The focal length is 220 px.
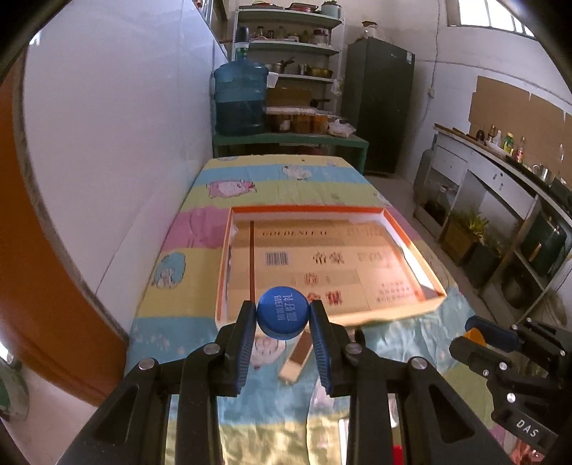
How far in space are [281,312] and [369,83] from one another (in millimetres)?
2199

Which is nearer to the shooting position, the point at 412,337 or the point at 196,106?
the point at 412,337

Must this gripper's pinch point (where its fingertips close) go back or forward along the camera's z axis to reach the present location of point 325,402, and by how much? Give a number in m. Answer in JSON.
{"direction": "forward", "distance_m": 0.043}

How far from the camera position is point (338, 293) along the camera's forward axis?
278 mm

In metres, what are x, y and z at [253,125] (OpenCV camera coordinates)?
(-0.142, -0.605, 0.936)

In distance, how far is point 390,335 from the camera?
0.750ft

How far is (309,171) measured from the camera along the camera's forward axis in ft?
2.00

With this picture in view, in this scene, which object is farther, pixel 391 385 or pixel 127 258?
pixel 127 258

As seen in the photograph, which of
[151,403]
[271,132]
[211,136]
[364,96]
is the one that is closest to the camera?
[151,403]

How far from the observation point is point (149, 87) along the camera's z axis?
0.777 feet

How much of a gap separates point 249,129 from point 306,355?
1.02 meters

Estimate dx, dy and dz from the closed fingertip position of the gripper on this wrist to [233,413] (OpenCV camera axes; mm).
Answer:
(-46, 119, 30)

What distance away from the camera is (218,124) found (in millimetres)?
923

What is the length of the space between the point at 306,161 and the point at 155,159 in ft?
1.61

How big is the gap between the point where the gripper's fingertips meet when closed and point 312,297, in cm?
14.7

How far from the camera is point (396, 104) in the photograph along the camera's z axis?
1.61 m

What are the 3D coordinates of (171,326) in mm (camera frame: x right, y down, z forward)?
(-133, 90, 226)

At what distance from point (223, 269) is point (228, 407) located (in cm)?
16.3

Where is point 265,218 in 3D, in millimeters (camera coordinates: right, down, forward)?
(-32, -57, 392)

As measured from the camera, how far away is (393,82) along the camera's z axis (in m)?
1.44

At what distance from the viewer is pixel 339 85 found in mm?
1590

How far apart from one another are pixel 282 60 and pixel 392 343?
7.769ft

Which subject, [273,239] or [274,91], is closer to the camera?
[273,239]

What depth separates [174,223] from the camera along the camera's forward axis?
0.39 m

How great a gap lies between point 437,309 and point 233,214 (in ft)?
1.21

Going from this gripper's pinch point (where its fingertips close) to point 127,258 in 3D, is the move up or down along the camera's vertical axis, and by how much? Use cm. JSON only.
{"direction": "up", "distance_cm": 2.4}

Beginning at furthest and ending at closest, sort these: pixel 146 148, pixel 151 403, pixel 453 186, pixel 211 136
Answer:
pixel 453 186
pixel 211 136
pixel 146 148
pixel 151 403
